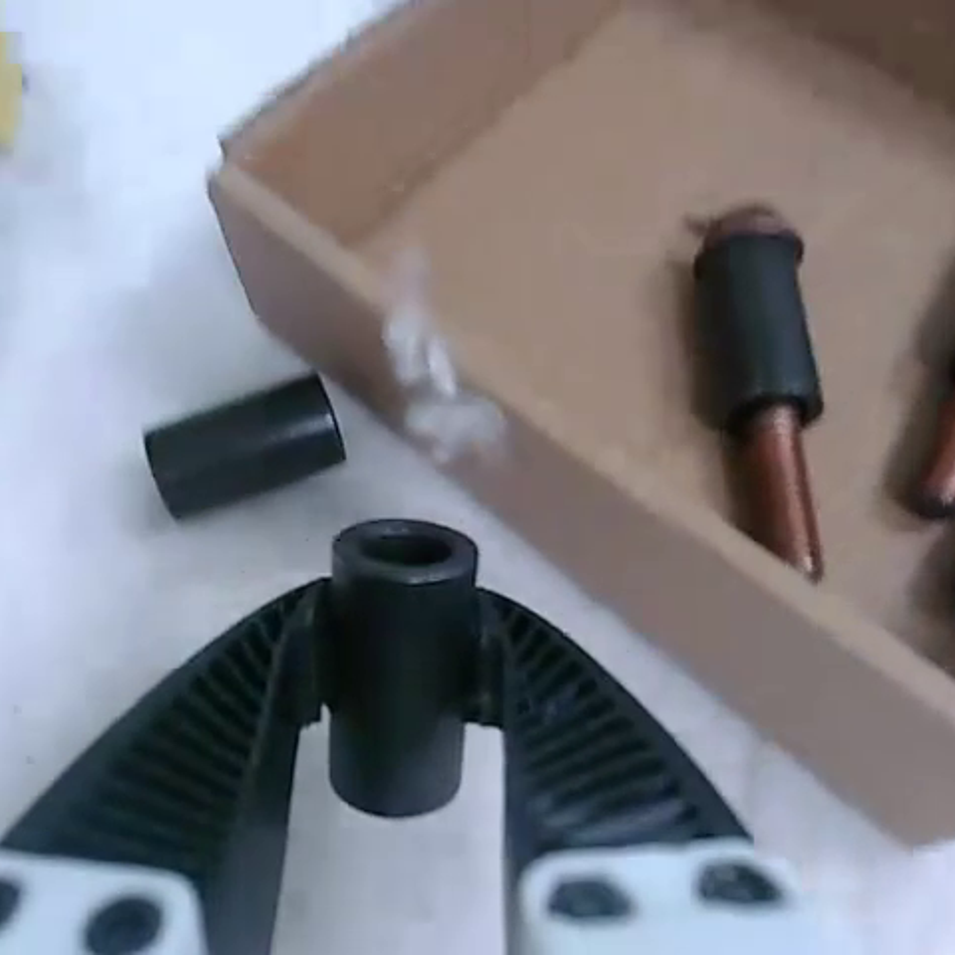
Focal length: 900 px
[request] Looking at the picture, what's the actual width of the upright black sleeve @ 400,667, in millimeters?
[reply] approximately 18 millimeters
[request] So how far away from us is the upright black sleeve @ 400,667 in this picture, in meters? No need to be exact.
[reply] approximately 0.11 meters
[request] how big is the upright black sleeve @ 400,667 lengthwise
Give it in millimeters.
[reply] approximately 39 millimeters
